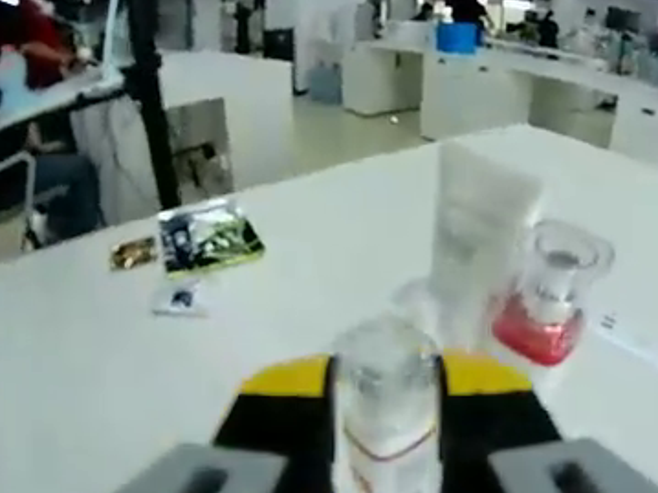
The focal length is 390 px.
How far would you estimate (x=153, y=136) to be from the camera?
0.732 meters

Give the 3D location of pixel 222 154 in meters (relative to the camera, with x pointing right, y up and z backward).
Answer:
(-0.601, 0.489, -2.038)

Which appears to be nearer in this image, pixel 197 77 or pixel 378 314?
pixel 378 314

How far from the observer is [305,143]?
2960 mm

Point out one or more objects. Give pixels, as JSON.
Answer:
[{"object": "clear bottle", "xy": [387, 433]}]

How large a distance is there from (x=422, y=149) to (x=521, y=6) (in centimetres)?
523.3

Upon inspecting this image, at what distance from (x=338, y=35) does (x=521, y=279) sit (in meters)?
4.066

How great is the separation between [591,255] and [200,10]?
18.876 ft

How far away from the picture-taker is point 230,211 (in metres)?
0.511

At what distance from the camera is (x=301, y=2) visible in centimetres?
367.4

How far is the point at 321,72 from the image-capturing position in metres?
3.884

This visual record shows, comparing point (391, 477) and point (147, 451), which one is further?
point (147, 451)

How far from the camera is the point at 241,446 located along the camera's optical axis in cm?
7.2

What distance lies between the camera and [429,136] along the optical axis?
2896 mm

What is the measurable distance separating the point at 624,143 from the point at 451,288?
2.114 m

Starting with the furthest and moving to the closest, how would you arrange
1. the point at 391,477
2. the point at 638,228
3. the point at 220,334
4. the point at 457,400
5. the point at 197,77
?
the point at 197,77 > the point at 638,228 > the point at 220,334 > the point at 391,477 > the point at 457,400

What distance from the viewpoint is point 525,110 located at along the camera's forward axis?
7.574ft

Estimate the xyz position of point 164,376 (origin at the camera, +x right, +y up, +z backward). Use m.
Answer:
(-0.136, -0.109, -0.282)
